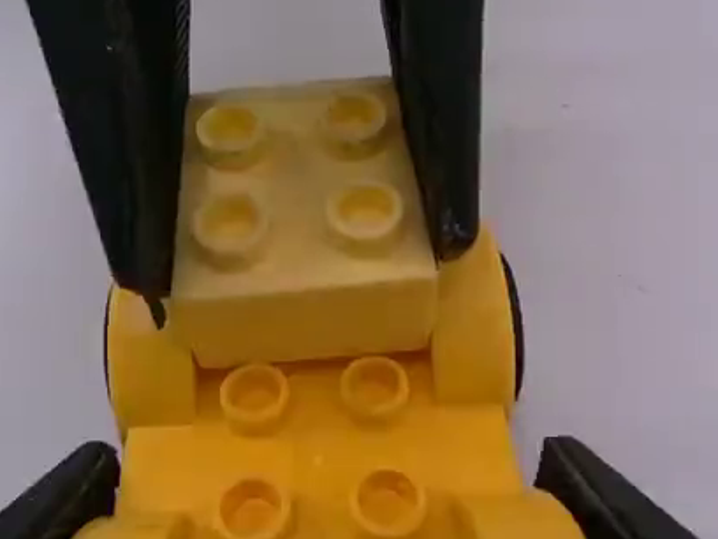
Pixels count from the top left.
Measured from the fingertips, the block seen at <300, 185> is 4.1 cm away.
